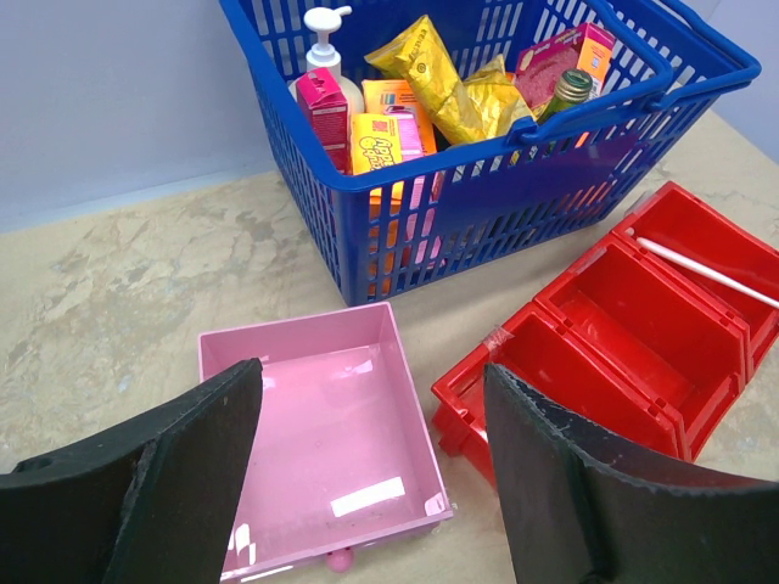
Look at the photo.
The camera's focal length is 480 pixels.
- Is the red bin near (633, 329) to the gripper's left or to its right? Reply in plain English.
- With the gripper as reference, the red bin near (633, 329) sits to the right.
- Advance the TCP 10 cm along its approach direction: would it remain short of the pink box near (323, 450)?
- Nope
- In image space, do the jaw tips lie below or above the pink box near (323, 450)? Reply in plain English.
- The jaw tips appear above the pink box near (323, 450) in the image.
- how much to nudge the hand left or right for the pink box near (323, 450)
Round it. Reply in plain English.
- For the fingers to line up with the pink box near (323, 450), the hand should shift 5 cm left.
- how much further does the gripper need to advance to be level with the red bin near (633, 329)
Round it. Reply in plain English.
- Along the gripper's pointing direction, the red bin near (633, 329) lies ahead of the fingertips by 21 cm.
